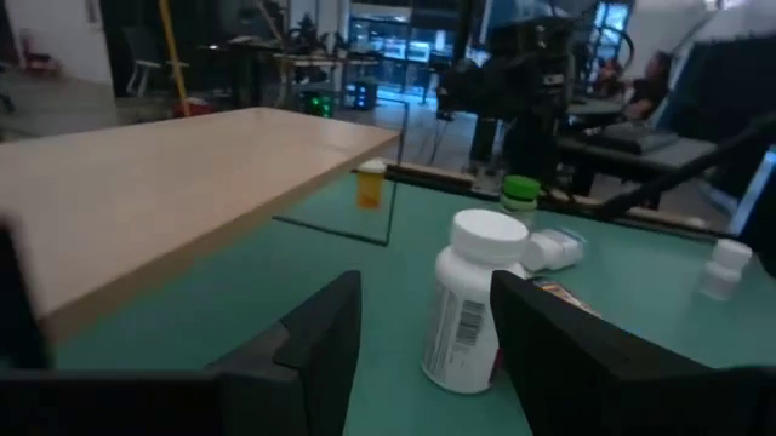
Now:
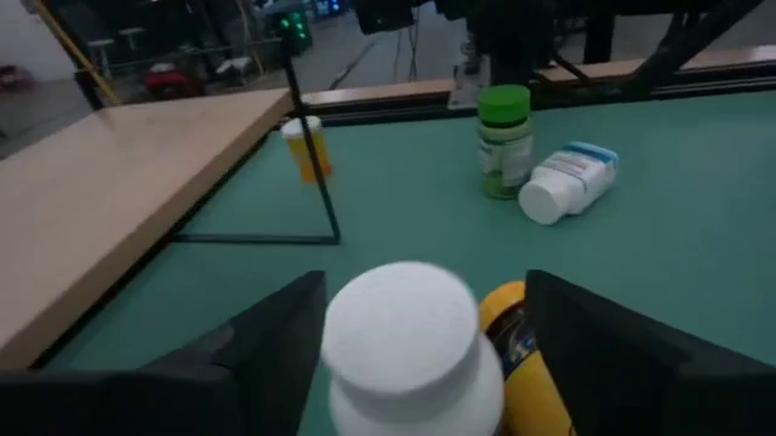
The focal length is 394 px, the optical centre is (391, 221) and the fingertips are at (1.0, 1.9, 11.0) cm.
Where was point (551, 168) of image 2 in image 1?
[544, 236]
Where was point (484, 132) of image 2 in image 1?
[504, 202]
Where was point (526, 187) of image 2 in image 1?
[527, 241]
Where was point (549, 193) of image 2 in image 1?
[541, 248]
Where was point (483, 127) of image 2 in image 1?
[504, 198]
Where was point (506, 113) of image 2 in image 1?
[523, 191]
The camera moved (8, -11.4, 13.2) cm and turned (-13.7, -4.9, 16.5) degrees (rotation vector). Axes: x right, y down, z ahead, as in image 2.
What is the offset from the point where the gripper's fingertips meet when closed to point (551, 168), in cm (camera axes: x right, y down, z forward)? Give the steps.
Match in image 1: (544, 236)
Lens distortion: small
Corrected for the turn = (544, 236) rotated by (13.7, 4.9, -16.5) degrees = (574, 88)
Shift in y = 88 − 168 = -80 px
Pixels from centre = 88 − 221 = -133 px
Depth = (focal length × move down − pixels from centre × move ahead) ÷ shift = (394 × (-11.4) − (-133) × 13.2) ÷ (-80) = (-4491.6 − (-1755.6)) ÷ (-80) = -2736 ÷ (-80) = 34.2 cm
Right of the camera = (x − centre x) × depth ÷ focal length = (551 − 391) × 34.2 ÷ 394 = 13.9 cm
Down from the camera = (y − centre y) × depth ÷ focal length = (168 − 221) × 34.2 ÷ 394 = -4.6 cm
Offset = (right, down, depth) − fingertips = (13.9, -4.6, 34.2) − (1.0, 1.9, 11.0) = (12.9, -6.5, 23.2) cm
Would the fingertips close on that exact spot? no
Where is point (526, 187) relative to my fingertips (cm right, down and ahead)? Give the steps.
Match in image 1: (527, 241)
Lens distortion: small
Corrected for the turn = (527, 241) rotated by (13.7, 4.9, -16.5) degrees = (556, 99)
Shift in y = 99 − 187 = -88 px
Pixels from centre = 99 − 221 = -122 px
Depth = (focal length × move down − pixels from centre × move ahead) ÷ shift = (394 × (-11.4) − (-122) × 13.2) ÷ (-88) = (-4491.6 − (-1610.4)) ÷ (-88) = -2881.2 ÷ (-88) = 32.7 cm
Right of the camera = (x − centre x) × depth ÷ focal length = (526 − 391) × 32.7 ÷ 394 = 11.2 cm
Down from the camera = (y − centre y) × depth ÷ focal length = (187 − 221) × 32.7 ÷ 394 = -2.8 cm
Offset = (right, down, depth) − fingertips = (11.2, -2.8, 32.7) − (1.0, 1.9, 11.0) = (10.2, -4.7, 21.7) cm
Would the fingertips close on that exact spot? no
